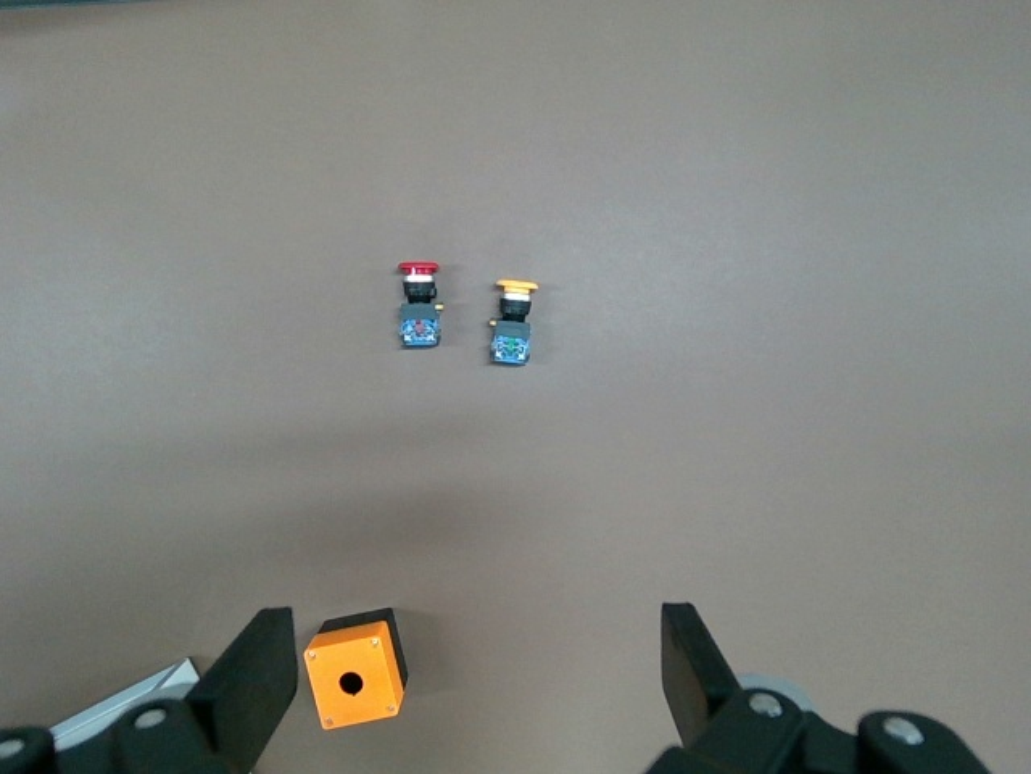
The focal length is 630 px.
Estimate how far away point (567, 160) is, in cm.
59.1
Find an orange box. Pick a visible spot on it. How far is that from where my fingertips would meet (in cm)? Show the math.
Where the fingertips would meet: at (478, 616), depth: about 16.4 cm
Orange box: at (351, 660), depth: about 56.5 cm
Ahead = object depth - fingertip depth = 56.5 - 16.4 = 40.1 cm
Right of the fingertips: about -14.2 cm
Down from the fingertips: about 18.7 cm
Total distance = sqrt(ahead^2 + right^2 + down^2) = sqrt(40.1^2 + (-14.2)^2 + 18.7^2) = 46.5 cm
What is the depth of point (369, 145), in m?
0.588
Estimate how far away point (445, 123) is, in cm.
58.7
